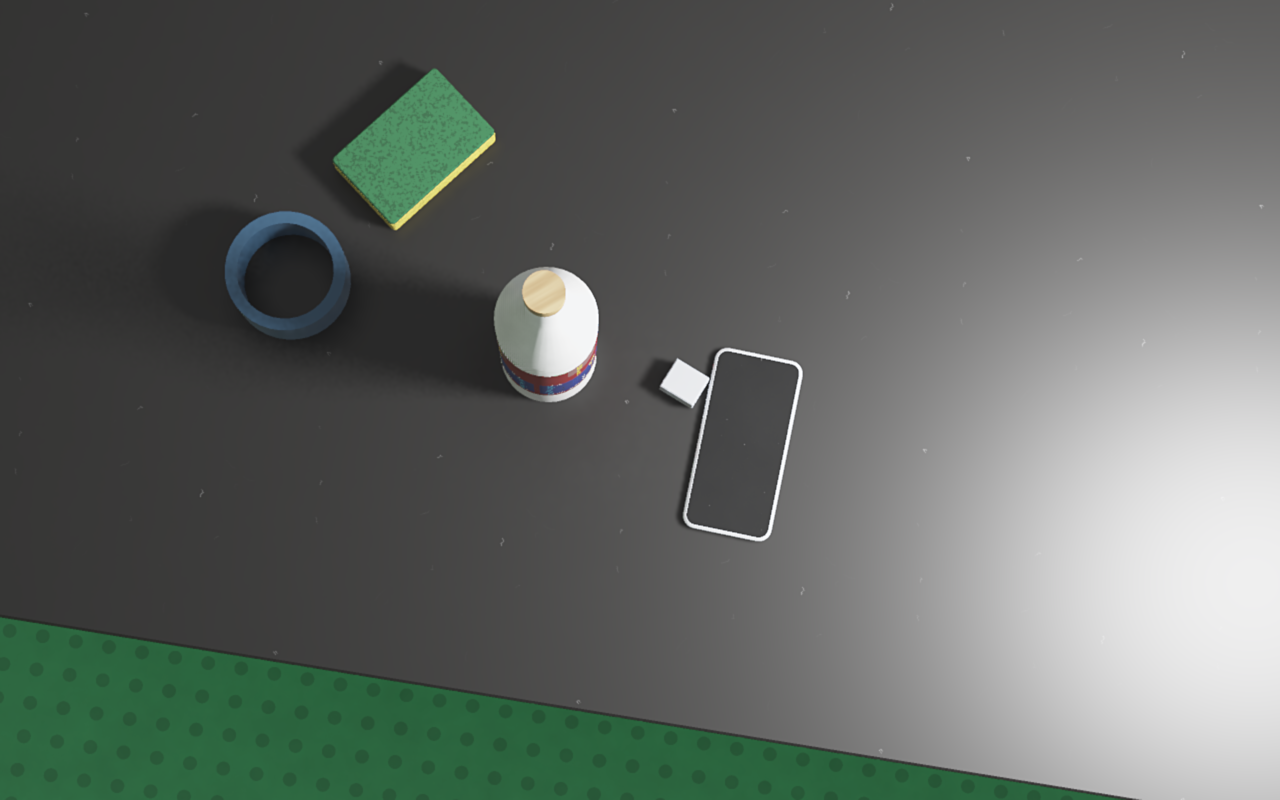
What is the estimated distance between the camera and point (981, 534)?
210.7 centimetres

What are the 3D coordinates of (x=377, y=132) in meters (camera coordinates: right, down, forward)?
(-0.209, -0.213, 2.108)

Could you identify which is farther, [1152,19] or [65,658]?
[65,658]

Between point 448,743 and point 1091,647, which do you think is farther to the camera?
point 448,743

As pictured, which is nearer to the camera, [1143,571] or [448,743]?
[1143,571]

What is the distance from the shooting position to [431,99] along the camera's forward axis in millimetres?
2112

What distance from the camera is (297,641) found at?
82.01 inches

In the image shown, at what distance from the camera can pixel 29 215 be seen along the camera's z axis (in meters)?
2.12

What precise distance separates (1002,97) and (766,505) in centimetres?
38.7

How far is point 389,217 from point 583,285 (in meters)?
0.24

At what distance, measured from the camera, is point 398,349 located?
2115 mm

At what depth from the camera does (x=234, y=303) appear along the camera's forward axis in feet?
6.78

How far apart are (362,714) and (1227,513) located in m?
1.19

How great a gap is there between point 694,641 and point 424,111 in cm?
47.3

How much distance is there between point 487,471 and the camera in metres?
2.10

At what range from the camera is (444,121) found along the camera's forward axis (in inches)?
83.08

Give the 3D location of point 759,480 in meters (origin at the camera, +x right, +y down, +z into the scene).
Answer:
(0.095, 0.064, 2.100)

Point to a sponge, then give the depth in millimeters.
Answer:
[414, 149], 2107 millimeters
